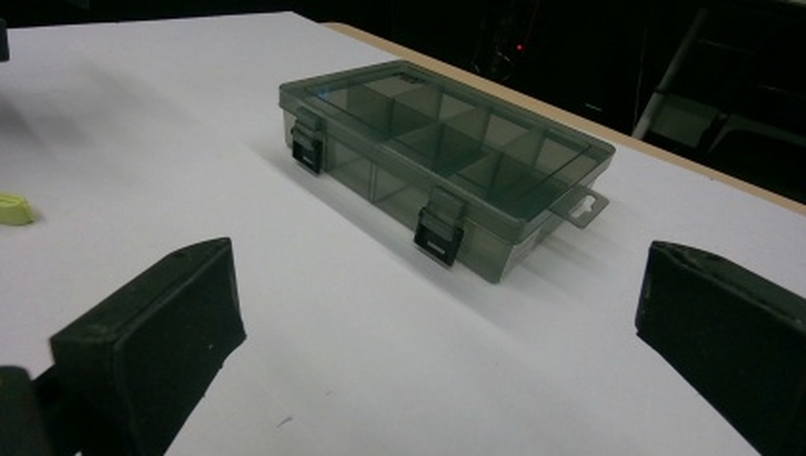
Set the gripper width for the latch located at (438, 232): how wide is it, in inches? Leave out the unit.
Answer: 1.1
